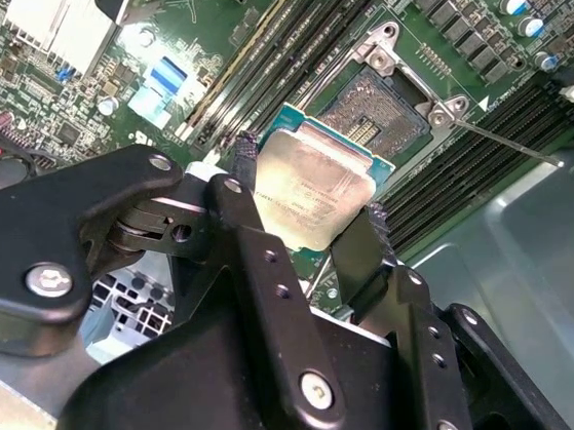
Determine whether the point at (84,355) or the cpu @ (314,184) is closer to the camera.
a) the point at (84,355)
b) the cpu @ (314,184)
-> a) the point at (84,355)
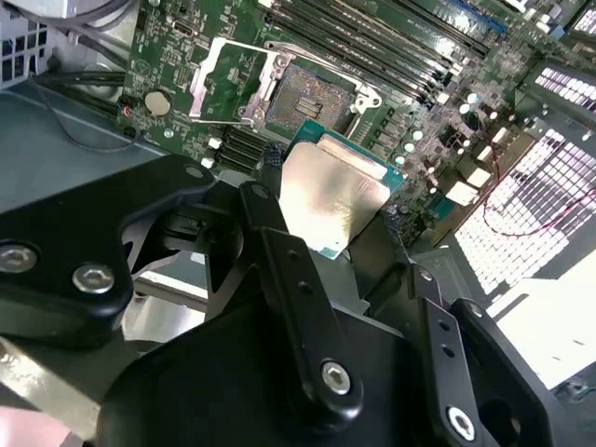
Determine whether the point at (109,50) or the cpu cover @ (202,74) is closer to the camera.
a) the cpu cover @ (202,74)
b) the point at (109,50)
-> a) the cpu cover @ (202,74)
